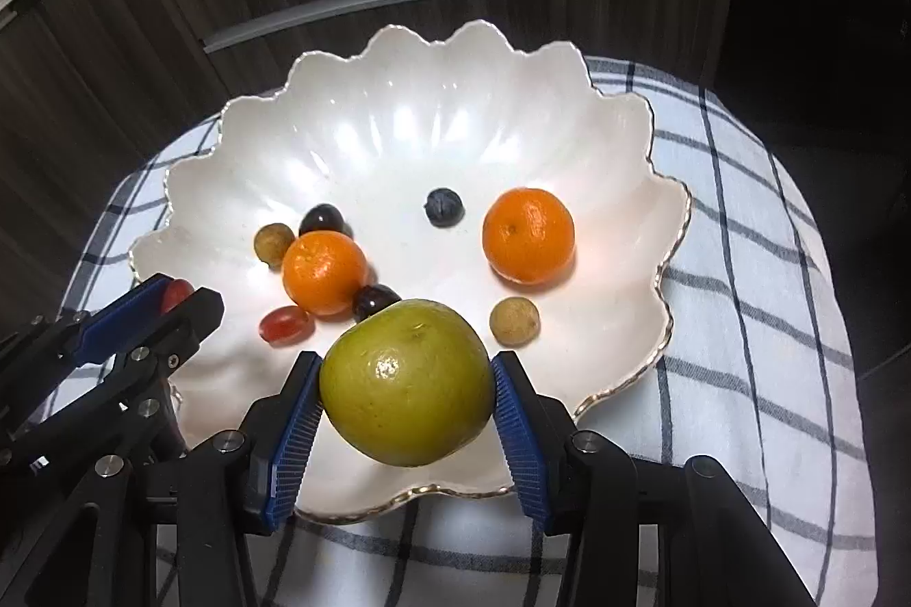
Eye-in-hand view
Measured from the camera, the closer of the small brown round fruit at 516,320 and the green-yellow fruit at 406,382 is the green-yellow fruit.
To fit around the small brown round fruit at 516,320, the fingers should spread two centimetres.
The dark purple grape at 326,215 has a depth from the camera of twenty-three centimetres.
